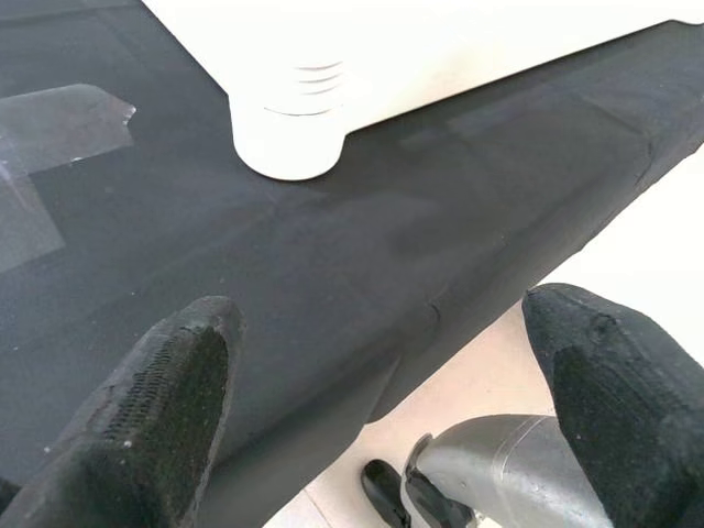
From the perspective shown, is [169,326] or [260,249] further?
[260,249]

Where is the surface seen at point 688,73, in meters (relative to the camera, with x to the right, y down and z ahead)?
(0.332, -0.192, 0.428)

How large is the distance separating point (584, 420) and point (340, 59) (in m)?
0.172

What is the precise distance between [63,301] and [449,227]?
0.640ft

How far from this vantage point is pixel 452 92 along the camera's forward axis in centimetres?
31.9

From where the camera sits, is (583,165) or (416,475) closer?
(583,165)

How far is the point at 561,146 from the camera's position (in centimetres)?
32.2

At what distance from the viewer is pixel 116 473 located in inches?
2.29

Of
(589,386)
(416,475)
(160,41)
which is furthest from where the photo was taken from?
(416,475)

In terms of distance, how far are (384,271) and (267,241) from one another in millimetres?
61

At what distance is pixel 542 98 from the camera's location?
0.354 m

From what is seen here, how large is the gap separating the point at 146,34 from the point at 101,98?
75 millimetres

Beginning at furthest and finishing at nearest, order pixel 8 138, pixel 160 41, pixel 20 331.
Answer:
pixel 160 41
pixel 8 138
pixel 20 331

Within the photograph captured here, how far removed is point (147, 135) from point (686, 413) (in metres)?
0.266

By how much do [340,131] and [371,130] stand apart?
0.177 ft

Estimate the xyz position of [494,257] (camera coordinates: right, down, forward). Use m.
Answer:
(0.083, -0.005, 0.258)

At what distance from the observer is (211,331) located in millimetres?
80

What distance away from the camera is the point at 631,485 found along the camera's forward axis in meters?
0.066

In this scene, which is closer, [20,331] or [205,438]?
[205,438]

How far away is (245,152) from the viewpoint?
240 mm

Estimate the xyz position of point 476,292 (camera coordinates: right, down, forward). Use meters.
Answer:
(0.071, 0.014, 0.252)

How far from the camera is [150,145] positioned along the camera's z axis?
0.244 m

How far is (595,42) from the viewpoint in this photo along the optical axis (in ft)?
1.329
